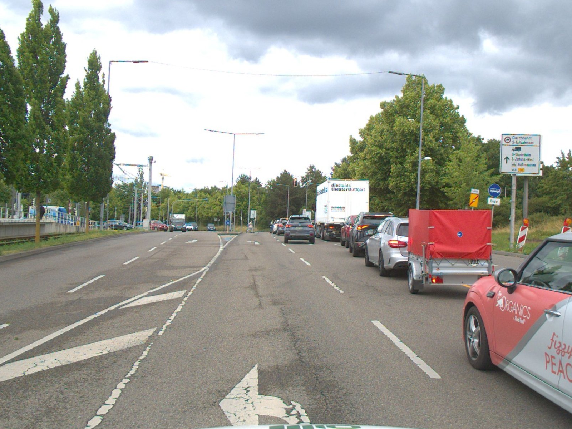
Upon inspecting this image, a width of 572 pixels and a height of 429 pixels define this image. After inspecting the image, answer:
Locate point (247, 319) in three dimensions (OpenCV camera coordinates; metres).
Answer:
(-0.54, 1.43, 8.28)

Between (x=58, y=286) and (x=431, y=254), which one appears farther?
(x=58, y=286)

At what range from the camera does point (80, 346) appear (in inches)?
260

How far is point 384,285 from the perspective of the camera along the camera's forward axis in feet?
41.0

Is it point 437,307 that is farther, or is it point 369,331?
point 437,307

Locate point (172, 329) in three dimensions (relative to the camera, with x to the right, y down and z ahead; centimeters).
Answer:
(-148, 142, 753)

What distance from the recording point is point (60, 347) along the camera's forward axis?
648 cm

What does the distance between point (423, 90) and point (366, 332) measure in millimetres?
35970

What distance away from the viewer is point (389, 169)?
4710 centimetres

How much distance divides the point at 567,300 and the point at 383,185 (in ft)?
137

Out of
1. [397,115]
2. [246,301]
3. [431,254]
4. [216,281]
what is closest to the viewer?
[246,301]

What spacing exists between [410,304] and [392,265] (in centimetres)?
399

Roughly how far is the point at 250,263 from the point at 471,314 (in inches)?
457

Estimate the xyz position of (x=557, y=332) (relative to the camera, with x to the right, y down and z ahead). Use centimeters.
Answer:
(202, 84, 431)

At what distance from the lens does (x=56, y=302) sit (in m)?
9.49

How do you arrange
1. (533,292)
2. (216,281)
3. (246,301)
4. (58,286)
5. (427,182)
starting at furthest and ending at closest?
(427,182)
(216,281)
(58,286)
(246,301)
(533,292)

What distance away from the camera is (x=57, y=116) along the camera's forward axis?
2521 centimetres

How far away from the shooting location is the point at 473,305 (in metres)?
6.05

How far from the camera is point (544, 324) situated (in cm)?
455

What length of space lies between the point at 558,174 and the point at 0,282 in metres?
71.7

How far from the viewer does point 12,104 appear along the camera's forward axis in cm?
2034

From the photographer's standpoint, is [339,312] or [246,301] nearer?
[339,312]

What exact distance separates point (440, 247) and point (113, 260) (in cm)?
1106
